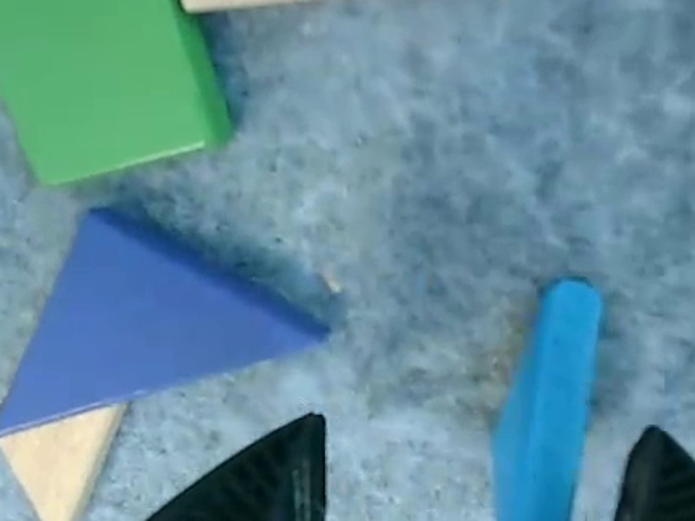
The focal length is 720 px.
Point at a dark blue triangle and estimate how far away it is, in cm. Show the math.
Position in the image: (142, 319)
Endpoints: (113, 213), (163, 387)
Size in the image = √((163 - 113)² + (387 - 213)²) = 181 px
Physical size ≈ 3.2 cm
Distance from the camera = focal length × physical size / size in the image = 720 × 3.2 / 181 = 12.7 cm
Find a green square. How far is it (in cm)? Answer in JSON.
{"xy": [95, 60], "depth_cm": 11.3}
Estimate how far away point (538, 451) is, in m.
0.105
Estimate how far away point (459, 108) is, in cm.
11.2
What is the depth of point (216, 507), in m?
0.099
